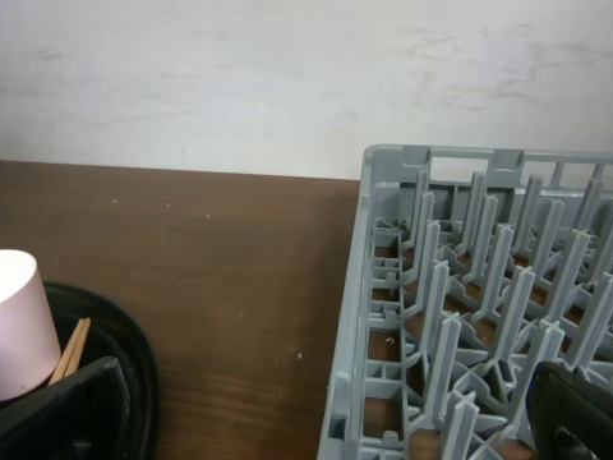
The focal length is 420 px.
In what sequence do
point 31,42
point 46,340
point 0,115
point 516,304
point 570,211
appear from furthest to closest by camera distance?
point 0,115 → point 31,42 → point 570,211 → point 46,340 → point 516,304

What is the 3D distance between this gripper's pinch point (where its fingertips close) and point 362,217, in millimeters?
214

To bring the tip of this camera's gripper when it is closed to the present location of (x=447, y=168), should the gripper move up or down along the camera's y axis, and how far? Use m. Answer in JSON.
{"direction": "up", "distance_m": 0.104}

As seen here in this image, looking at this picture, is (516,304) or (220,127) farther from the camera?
(220,127)

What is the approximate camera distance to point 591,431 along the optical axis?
2.82 inches

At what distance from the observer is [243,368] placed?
31.4 centimetres

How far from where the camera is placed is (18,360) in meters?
0.275

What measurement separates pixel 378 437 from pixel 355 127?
43.0cm

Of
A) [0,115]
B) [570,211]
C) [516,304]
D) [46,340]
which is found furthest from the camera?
[0,115]

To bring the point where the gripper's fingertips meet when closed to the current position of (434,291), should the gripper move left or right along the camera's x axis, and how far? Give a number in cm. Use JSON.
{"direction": "right", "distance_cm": 8.0}

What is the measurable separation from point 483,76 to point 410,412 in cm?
43.9

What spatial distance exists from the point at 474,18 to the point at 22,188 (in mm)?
667

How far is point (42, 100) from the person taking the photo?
0.659 m

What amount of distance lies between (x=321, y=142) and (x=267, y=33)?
0.161 m

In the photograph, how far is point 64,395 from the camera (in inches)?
2.98

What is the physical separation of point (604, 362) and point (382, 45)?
424mm

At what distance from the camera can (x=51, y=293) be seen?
0.377 meters

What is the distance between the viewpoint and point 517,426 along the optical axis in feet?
0.802

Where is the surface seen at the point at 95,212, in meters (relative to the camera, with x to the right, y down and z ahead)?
(-0.277, -0.023, 0.551)

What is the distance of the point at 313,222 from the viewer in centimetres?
51.2

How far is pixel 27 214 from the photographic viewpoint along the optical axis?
1.812 ft

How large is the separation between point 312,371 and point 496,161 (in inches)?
11.51

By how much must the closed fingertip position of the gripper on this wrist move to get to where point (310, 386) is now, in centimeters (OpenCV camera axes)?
(0.0, 7.8, 20.3)

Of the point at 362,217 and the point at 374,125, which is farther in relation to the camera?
the point at 374,125

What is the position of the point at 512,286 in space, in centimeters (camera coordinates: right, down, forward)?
(13.4, 3.7, 26.3)

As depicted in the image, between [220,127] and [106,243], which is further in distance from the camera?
[220,127]

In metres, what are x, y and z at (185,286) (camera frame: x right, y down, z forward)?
(-0.116, 0.055, 0.405)
